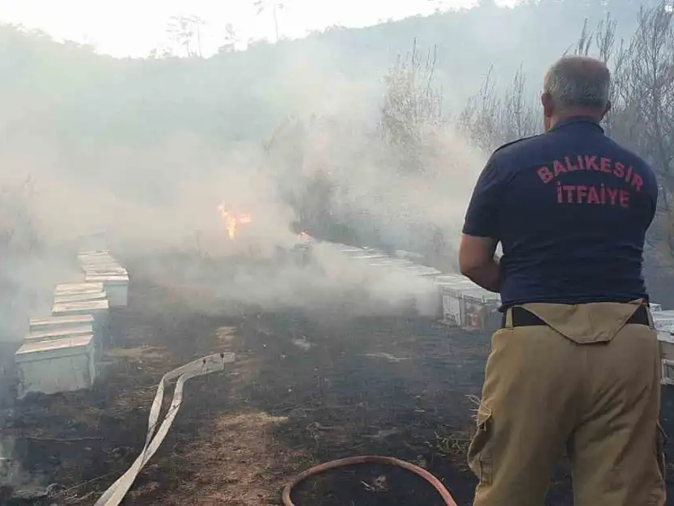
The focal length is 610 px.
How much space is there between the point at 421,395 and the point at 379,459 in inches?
62.1

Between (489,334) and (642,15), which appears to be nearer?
(489,334)

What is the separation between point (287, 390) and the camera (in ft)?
19.5

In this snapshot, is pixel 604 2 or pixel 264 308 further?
pixel 604 2

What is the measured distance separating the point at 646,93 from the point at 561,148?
11.9m

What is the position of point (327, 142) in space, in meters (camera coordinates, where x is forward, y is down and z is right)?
(18.75, -3.38, -0.31)

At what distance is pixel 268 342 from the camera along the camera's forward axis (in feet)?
25.6

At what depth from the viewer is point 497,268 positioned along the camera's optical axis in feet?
7.05

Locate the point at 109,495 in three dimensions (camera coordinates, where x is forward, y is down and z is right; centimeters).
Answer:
(374, 151, -142)

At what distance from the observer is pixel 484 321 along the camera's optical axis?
8.25 meters

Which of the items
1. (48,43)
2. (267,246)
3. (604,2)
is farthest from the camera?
(604,2)

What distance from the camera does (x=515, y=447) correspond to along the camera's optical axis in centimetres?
191

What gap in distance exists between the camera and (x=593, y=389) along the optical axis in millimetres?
1865

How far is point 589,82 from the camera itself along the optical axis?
2073 millimetres

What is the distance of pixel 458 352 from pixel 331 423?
8.82ft

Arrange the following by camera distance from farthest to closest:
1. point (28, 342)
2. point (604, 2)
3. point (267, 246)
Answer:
point (604, 2) → point (267, 246) → point (28, 342)

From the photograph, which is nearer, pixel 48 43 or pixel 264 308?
pixel 264 308

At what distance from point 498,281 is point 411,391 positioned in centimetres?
392

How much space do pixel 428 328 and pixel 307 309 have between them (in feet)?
7.18

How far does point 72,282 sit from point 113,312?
0.80m

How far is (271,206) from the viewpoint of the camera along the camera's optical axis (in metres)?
20.1

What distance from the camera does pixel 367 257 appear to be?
1189 cm

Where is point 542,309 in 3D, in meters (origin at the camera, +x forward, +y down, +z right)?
(1.93, 0.18, 0.63)
